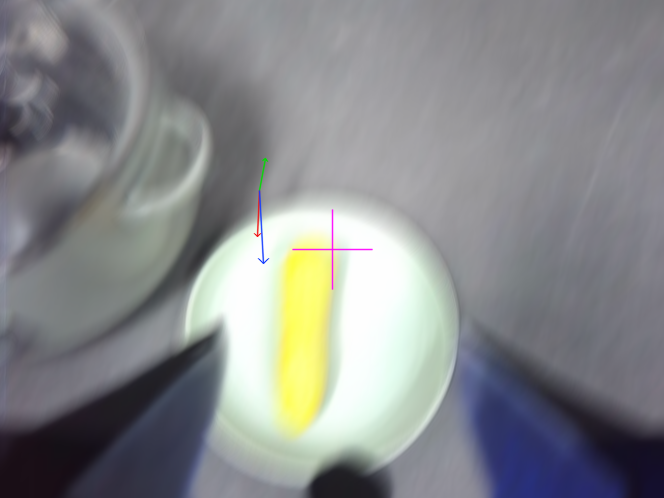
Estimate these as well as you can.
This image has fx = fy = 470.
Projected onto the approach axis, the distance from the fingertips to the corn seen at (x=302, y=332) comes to 6.6in.
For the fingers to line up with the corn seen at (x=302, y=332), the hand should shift 1.0in to the left.
